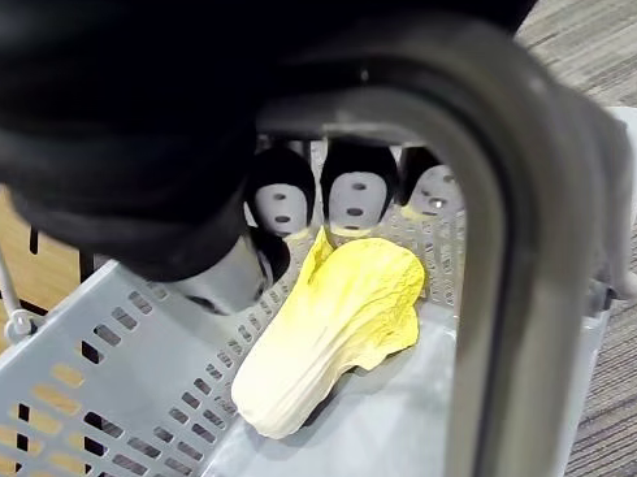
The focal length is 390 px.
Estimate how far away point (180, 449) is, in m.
0.302
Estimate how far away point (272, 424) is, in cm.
29.7
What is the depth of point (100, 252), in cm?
7.7
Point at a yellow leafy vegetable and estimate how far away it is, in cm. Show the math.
Position in the image: (347, 316)
Opposite edges: (279, 437), (393, 243)
Size in pixels = sqrt((393 - 279)^2 + (437 - 243)^2) = 225 px
Real size: about 17.2 cm
Depth = focal length * real size / size in pixels = 390 * 17.2 / 225 = 29.8 cm
